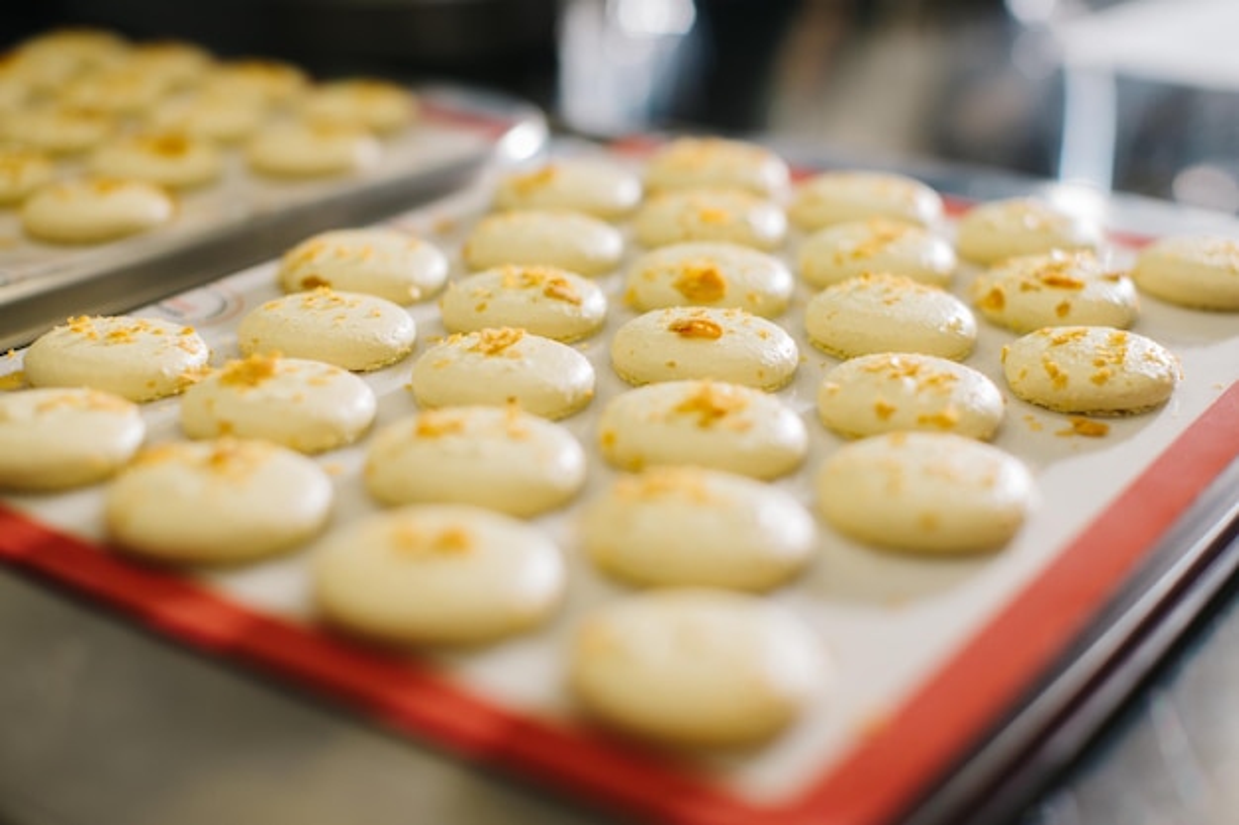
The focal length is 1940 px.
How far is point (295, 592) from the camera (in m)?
0.362
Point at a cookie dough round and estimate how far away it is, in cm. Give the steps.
Pixel: (695, 667)
Edges: (569, 663), (824, 673)
Span in pixels = √((824 - 569)² + (673 - 663)²) = 255 px
Actual span ≈ 4.3 cm
Distance = focal length × actual span / span in pixels = 1940 × 4.3 / 255 = 32.7 cm
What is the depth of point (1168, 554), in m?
0.383
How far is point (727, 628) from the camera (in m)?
0.334
